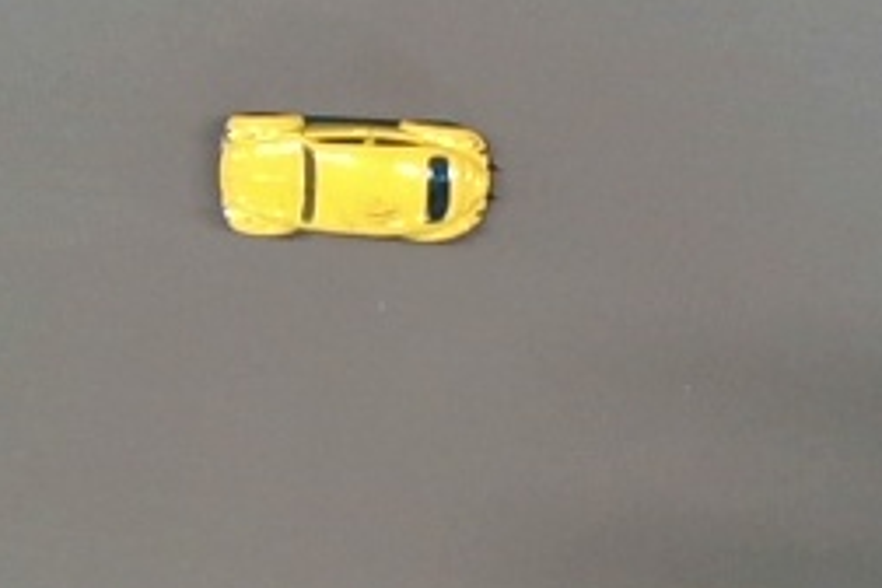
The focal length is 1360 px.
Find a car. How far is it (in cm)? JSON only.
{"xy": [358, 187], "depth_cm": 51.9}
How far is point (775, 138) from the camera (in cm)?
54.2
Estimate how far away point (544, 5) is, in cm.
53.3
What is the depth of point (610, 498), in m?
0.582
